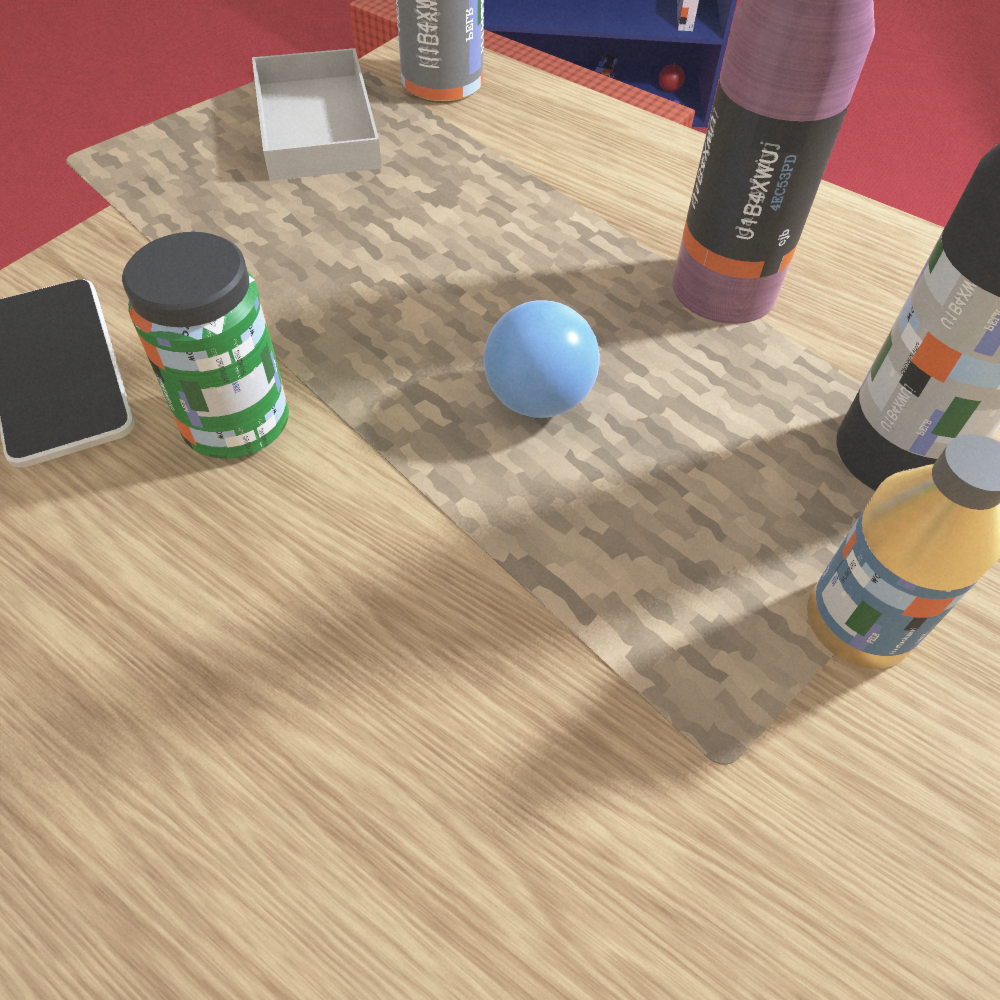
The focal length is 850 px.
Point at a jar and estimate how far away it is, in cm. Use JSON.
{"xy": [207, 342], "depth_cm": 43.7}
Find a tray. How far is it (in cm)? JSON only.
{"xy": [315, 114], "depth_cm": 73.6}
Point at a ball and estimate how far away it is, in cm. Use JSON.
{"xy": [541, 359], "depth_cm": 48.7}
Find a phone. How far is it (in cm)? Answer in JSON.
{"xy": [58, 375], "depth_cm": 54.4}
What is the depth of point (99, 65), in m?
2.416
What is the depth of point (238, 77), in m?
2.395
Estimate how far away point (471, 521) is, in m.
0.494
